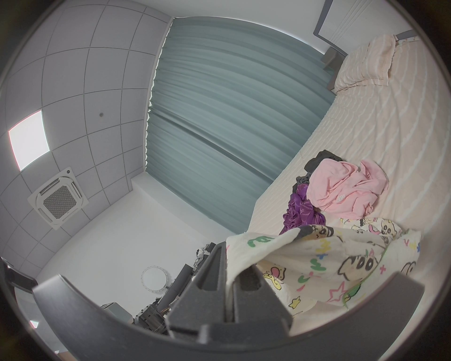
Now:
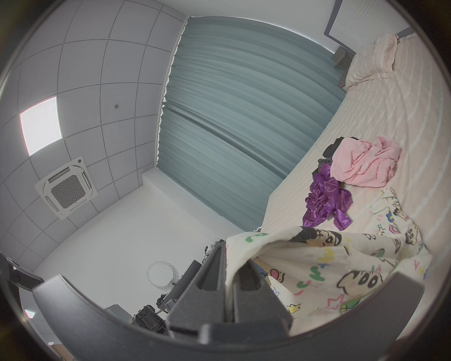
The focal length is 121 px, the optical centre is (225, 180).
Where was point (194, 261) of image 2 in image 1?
[186, 265]
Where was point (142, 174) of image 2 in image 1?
[131, 179]
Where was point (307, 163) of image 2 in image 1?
[291, 173]
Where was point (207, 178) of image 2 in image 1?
[195, 183]
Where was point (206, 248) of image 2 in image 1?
[197, 251]
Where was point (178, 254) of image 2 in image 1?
[170, 258]
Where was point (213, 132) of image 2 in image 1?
[199, 137]
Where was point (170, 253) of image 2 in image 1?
[162, 257]
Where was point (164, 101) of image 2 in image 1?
[150, 106]
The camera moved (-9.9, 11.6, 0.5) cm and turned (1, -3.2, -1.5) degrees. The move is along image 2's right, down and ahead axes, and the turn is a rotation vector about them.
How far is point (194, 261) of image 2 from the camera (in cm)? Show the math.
In image 1: (186, 265)
Lens distortion: too large to triangulate
Depth ≈ 180.7 cm
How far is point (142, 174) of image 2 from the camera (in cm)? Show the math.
In image 1: (131, 179)
Lens distortion: too large to triangulate
Depth ≈ 261.2 cm
